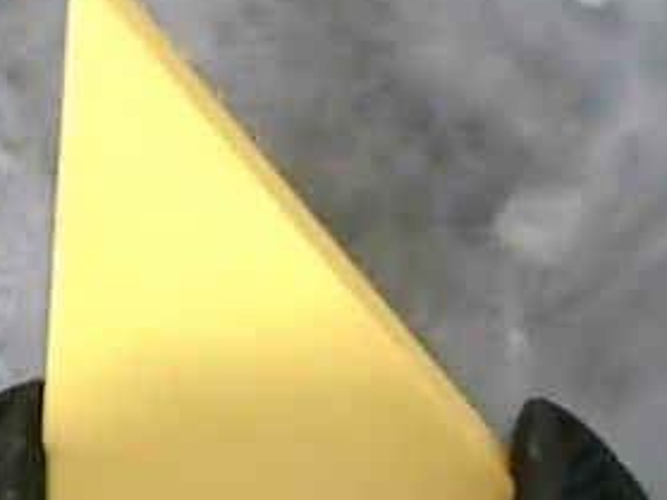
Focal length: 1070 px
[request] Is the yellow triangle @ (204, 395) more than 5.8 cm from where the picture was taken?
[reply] yes
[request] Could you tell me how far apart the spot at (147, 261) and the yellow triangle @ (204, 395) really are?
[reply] 1.5 cm
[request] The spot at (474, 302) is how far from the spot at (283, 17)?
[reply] 4.9 cm
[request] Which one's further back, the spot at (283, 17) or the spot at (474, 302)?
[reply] the spot at (474, 302)
